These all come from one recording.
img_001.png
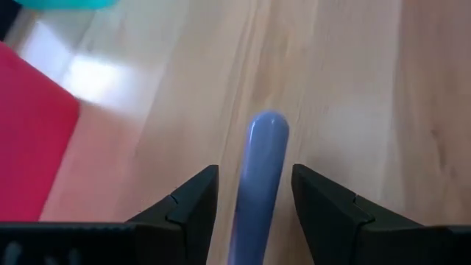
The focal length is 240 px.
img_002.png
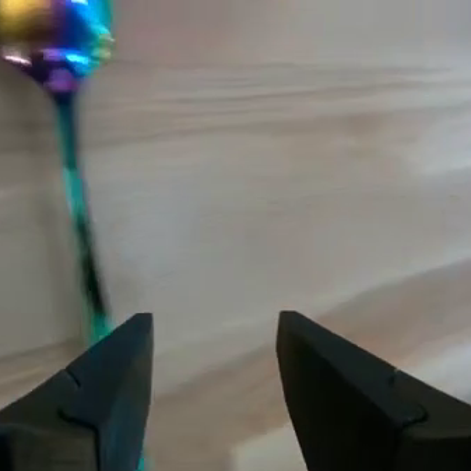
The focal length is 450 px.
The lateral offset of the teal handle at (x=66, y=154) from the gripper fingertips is 1.6 inches left.
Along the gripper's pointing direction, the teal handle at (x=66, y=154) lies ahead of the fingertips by 1.0 inches.
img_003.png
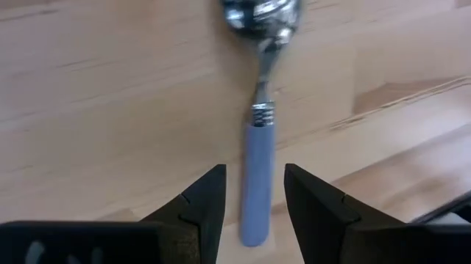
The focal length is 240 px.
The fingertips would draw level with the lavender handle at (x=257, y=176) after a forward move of 0.2 inches.
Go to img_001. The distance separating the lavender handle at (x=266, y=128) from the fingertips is 1.0 inches.
